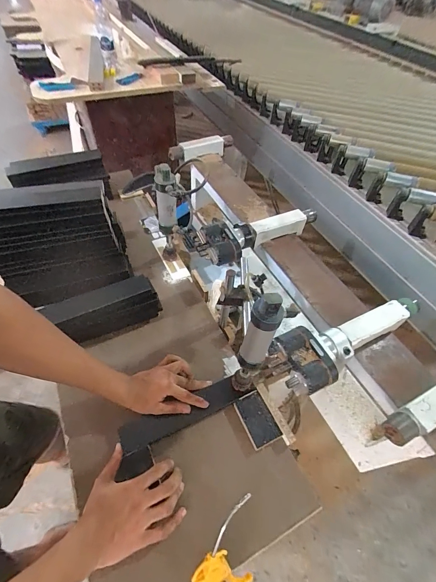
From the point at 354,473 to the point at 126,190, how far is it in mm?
1487

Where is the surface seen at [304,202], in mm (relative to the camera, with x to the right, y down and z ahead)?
(480, -491, 1580)

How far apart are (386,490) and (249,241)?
48.14 inches

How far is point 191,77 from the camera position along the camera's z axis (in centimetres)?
127.3

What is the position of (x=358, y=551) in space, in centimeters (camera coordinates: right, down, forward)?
(53.8, 99.6, 108.9)

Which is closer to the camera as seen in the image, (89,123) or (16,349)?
(16,349)

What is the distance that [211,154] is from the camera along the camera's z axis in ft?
4.316

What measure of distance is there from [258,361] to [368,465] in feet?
2.025

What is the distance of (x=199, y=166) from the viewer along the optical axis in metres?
1.267

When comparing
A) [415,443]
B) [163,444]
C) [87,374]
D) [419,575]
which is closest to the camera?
[87,374]

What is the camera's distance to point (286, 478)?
51.9 cm

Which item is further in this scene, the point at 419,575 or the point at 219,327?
the point at 419,575

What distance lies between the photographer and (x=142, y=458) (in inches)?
20.81

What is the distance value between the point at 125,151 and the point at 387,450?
1.813m

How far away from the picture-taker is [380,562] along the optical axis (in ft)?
3.508

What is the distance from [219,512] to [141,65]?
1.597 metres

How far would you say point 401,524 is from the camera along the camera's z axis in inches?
45.03

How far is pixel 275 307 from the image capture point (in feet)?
1.353

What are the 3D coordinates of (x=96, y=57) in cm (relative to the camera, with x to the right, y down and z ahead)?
(-54.6, -104.4, 127.4)

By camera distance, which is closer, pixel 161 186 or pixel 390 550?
pixel 161 186

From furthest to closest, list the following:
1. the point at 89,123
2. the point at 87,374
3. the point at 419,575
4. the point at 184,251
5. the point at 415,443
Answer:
the point at 89,123 → the point at 419,575 → the point at 184,251 → the point at 415,443 → the point at 87,374

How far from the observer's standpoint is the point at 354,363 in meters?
0.730

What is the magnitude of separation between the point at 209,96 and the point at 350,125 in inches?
40.74
